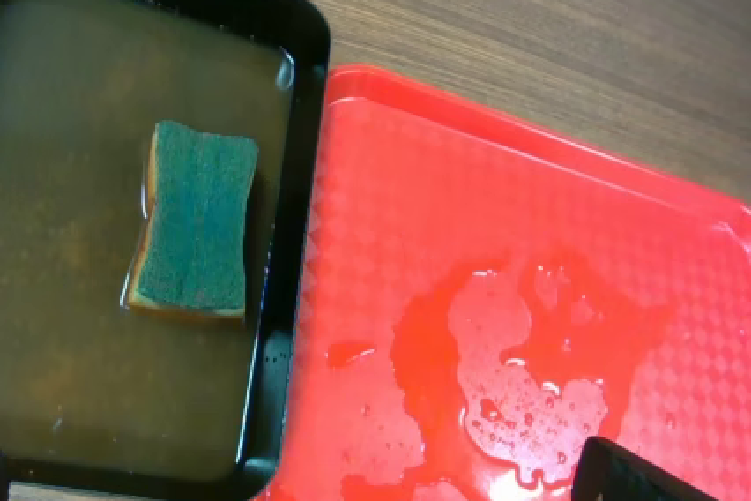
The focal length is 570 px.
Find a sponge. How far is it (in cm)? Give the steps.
Pixel: (196, 219)
Edges: (182, 313), (204, 132)
Size in pixels = sqrt((204 - 182)^2 + (313 - 132)^2) = 182 px
Real size: about 9.0 cm
Depth = focal length * real size / size in pixels = 570 * 9.0 / 182 = 28.2 cm
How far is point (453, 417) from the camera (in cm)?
32.2
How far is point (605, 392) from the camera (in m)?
0.363
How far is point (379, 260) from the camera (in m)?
0.333
